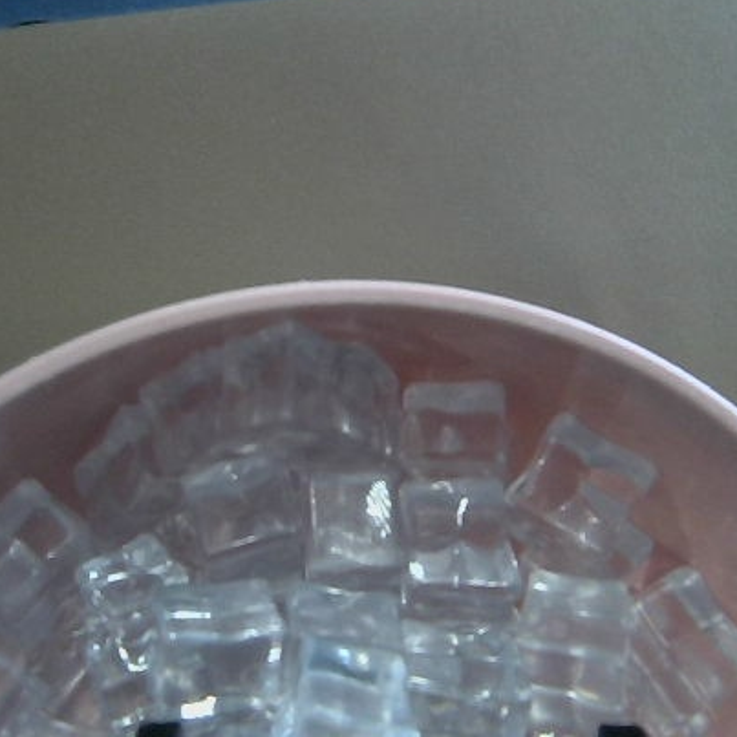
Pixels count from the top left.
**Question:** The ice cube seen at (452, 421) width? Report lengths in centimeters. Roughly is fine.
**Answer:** Close to 2 cm.

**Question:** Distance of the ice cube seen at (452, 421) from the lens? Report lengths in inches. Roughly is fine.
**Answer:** Roughly 7 in from the viewpoint.

